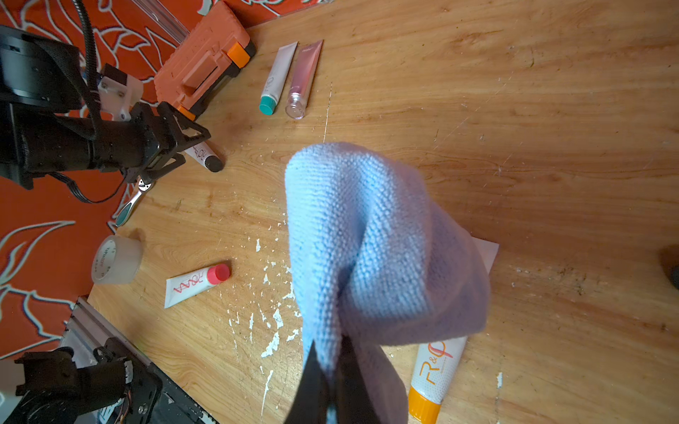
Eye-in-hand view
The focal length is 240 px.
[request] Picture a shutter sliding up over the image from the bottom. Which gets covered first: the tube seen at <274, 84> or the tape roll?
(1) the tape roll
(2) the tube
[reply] (1)
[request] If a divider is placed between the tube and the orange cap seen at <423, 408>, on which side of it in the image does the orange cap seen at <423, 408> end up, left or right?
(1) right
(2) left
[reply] (1)
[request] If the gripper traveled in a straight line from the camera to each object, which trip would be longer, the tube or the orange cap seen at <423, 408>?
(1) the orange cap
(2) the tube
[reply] (2)
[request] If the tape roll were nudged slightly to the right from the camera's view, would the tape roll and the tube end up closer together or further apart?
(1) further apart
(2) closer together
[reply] (2)
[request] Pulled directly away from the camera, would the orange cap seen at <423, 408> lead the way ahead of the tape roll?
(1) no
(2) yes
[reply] (1)
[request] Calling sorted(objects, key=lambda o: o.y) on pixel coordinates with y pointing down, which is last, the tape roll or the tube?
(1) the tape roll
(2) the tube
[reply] (1)
